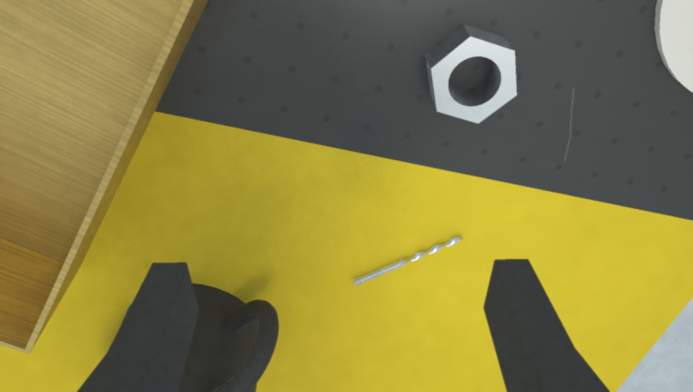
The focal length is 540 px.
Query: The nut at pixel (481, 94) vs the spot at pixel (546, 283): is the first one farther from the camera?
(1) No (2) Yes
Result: 1
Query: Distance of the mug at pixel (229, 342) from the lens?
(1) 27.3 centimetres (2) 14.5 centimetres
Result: 1
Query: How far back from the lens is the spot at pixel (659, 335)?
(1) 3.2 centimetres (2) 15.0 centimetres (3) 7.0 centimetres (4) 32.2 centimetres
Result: 4
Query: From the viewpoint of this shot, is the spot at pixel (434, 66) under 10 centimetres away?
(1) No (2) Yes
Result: 1
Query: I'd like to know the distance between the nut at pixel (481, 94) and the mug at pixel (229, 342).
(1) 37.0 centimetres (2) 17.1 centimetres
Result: 2
